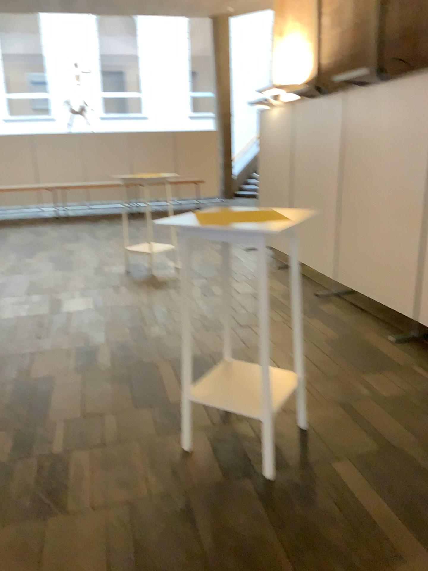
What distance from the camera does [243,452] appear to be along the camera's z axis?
2404 mm

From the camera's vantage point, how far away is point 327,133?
185 inches

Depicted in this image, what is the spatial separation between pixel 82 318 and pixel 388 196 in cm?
288

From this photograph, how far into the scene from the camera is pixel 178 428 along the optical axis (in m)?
2.64

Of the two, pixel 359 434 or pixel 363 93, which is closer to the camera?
pixel 359 434

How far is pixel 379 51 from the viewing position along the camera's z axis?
13.9ft

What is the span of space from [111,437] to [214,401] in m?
0.66

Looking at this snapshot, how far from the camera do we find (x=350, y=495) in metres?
2.09

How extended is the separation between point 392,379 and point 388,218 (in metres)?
1.43

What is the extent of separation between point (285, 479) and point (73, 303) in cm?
323

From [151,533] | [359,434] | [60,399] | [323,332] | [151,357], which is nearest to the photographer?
[151,533]

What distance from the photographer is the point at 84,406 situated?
2.89m

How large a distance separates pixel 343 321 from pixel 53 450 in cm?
263

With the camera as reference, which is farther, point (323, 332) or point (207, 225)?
point (323, 332)

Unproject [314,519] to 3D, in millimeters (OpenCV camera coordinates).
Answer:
(411, 975, 1961)

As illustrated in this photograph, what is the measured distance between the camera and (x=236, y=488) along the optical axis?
2154 mm

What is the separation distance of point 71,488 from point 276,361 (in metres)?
1.55

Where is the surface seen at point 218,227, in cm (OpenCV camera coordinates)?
(2, -25, 207)

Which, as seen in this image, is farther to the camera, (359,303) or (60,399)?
(359,303)

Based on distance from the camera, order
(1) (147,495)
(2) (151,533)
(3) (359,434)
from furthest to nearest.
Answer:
(3) (359,434) → (1) (147,495) → (2) (151,533)

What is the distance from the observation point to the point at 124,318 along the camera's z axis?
172 inches

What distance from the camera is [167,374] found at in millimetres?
3260

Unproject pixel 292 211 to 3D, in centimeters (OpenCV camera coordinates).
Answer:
(35, -33, 218)
